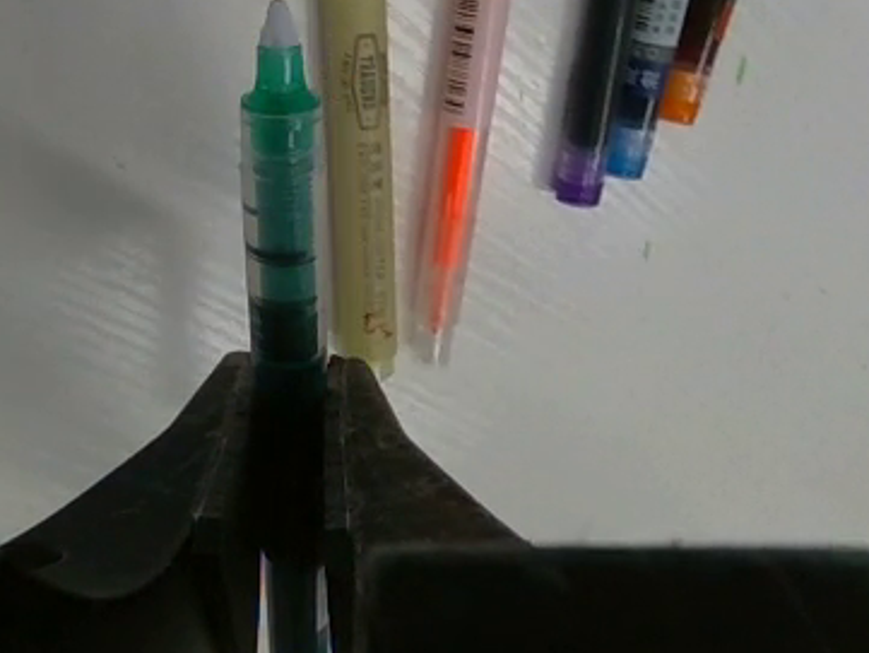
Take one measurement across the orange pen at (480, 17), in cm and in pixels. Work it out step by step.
Actual size ≈ 1.1 cm
Edges: (450, 13), (507, 22)
Size in the image = √((507 − 450)² + (22 − 13)²) = 58 px
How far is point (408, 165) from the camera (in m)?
0.18
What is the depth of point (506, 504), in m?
0.23
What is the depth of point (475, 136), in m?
0.18
